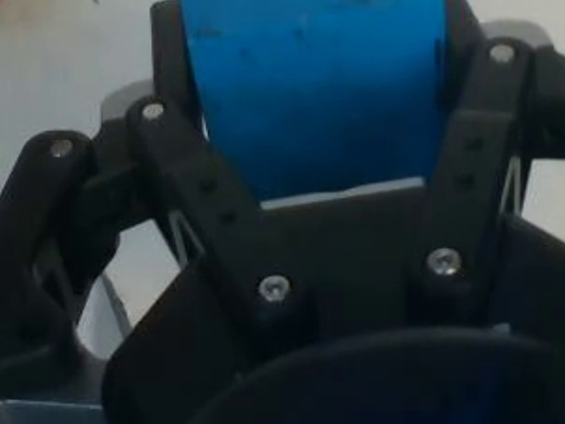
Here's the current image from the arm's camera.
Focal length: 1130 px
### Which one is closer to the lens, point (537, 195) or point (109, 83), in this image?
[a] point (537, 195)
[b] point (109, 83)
b

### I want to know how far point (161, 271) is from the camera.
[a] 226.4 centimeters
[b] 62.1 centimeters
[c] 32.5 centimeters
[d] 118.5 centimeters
b

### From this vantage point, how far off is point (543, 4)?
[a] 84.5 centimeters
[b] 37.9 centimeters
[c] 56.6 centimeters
c

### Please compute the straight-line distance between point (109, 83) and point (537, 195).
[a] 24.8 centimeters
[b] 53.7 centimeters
a

